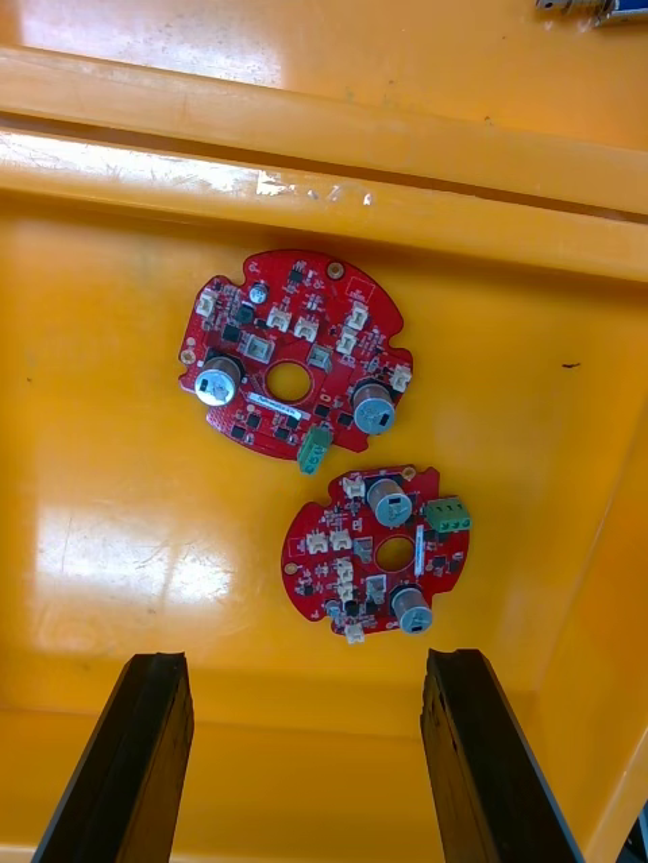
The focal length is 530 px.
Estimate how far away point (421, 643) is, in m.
0.282
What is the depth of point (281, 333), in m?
0.213
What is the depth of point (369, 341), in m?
0.214
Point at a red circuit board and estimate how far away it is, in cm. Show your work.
Pixel: (317, 298)
Opposite edges: (193, 309), (398, 400)
Apparent span = √((398 - 193)² + (400 - 309)²) = 224 px
Real span ≈ 9.1 cm
Distance from the camera = focal length · real span / apparent span = 530 · 9.1 / 224 = 21.5 cm
